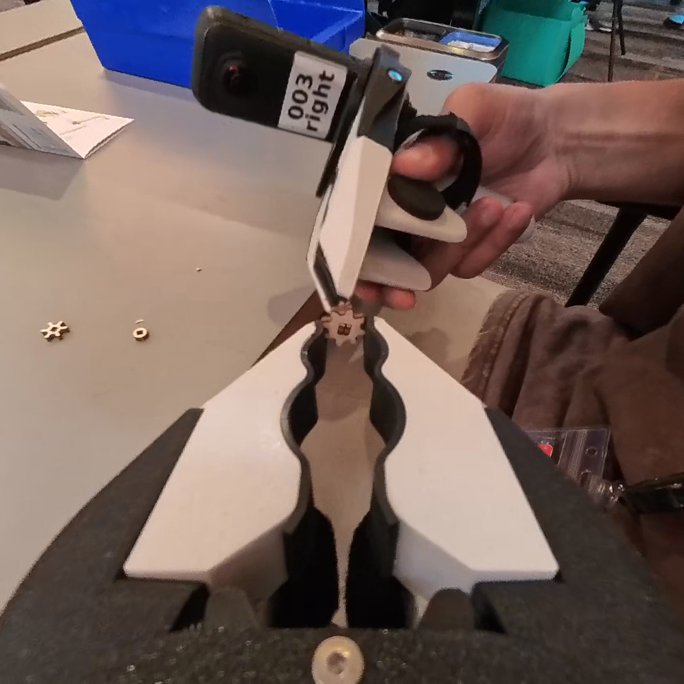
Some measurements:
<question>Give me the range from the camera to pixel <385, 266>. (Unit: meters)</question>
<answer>0.196 metres.</answer>
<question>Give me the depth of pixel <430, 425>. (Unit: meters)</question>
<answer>0.090 metres.</answer>
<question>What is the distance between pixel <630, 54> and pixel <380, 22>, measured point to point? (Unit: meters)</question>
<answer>1.516 metres.</answer>
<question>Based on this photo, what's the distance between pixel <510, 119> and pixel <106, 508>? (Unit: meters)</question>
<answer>0.244 metres.</answer>
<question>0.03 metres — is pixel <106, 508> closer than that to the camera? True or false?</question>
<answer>False.</answer>
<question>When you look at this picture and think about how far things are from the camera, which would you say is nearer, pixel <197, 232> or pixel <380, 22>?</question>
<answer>Pixel <197, 232>.</answer>
